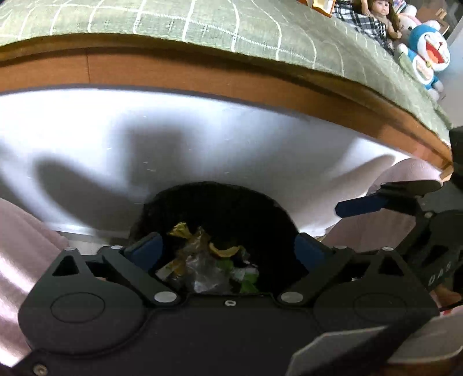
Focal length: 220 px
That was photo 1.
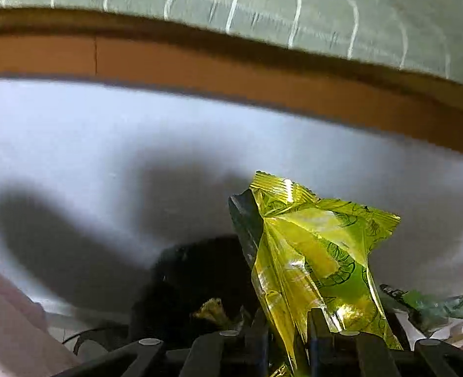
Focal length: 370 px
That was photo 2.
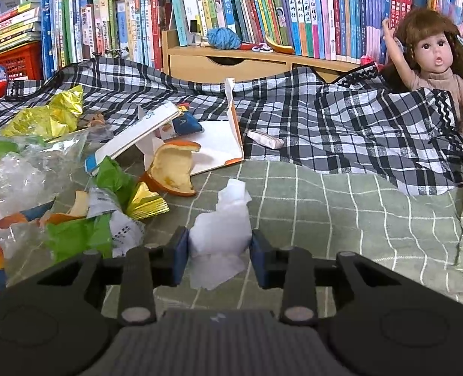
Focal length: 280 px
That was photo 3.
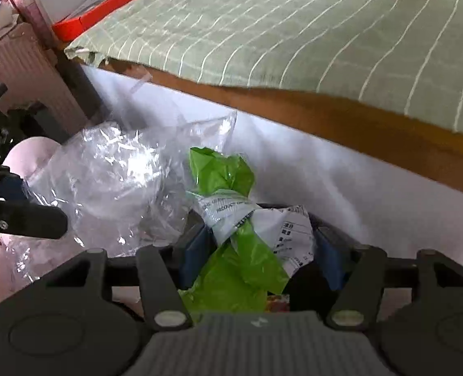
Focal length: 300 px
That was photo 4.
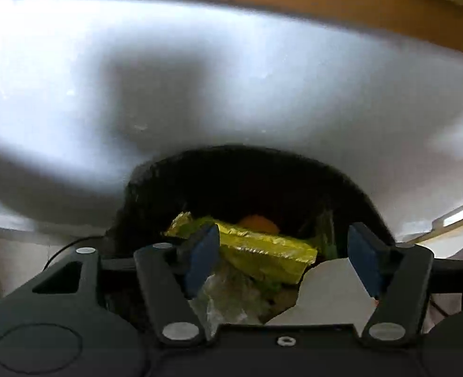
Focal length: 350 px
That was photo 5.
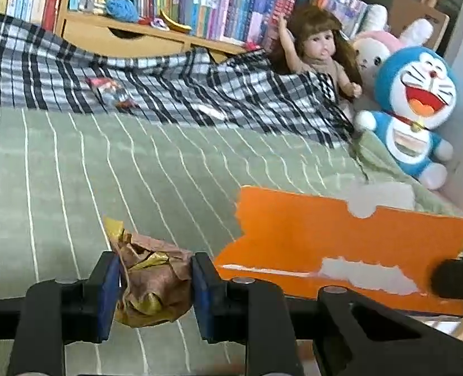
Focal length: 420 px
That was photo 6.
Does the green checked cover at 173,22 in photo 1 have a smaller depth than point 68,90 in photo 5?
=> Yes
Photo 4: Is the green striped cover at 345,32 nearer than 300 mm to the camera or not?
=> Yes
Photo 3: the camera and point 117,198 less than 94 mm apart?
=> No
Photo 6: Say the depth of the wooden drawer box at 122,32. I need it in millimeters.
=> 705 mm
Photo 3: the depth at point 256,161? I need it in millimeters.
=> 303 mm
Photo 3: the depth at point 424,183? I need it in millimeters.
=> 276 mm
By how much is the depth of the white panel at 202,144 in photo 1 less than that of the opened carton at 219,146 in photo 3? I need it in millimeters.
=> 43 mm
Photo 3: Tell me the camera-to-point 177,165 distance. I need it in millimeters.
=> 270 mm
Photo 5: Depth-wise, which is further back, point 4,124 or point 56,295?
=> Point 4,124
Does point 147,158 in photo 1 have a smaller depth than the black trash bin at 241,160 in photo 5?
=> Yes
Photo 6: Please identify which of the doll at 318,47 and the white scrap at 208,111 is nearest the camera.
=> The white scrap
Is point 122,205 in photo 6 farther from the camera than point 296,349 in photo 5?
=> Yes
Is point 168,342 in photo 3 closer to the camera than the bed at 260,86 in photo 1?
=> Yes
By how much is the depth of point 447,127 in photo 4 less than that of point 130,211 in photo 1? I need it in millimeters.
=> 265 mm
